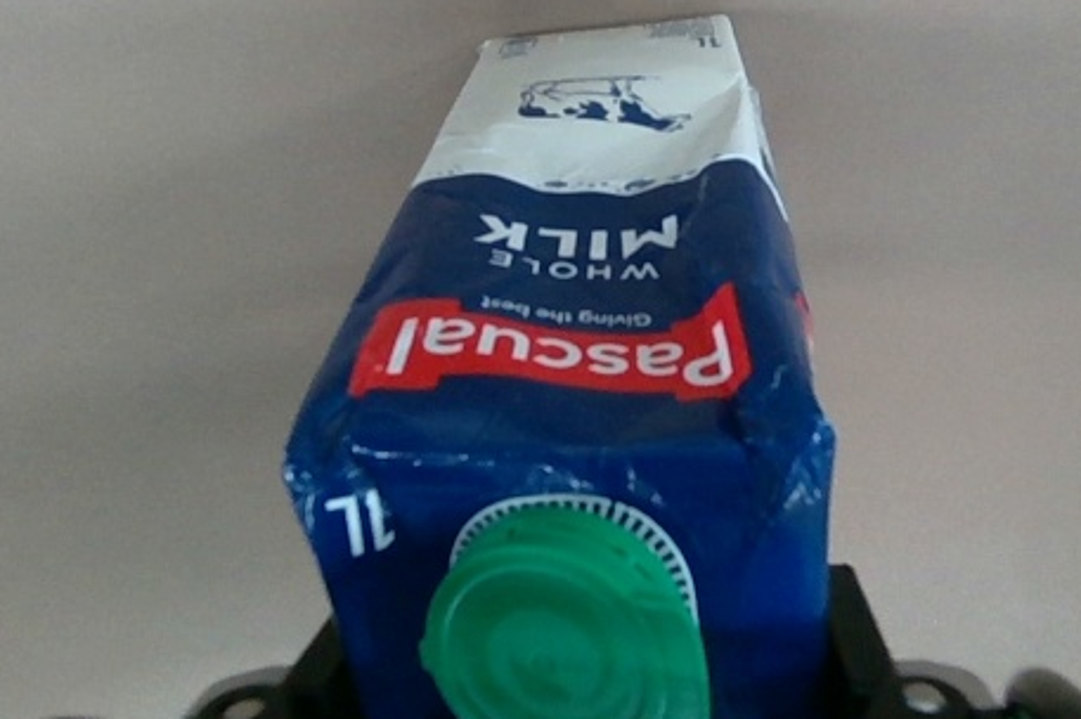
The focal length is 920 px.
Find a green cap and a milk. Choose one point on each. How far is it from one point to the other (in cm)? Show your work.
Green cap: at (564, 632), depth ≈ 10.5 cm
Milk: at (580, 379), depth ≈ 11.6 cm
Offset across the image ≈ 2.8 cm
Depth offset = 11.6 - 10.5 = 1.1 cm
Distance = √(offset across the image² + depth offset²) = √(2.8² + 1.1²) = 3.0 cm
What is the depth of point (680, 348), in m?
0.122
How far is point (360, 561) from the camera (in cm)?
10.8
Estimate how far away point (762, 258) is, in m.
0.143
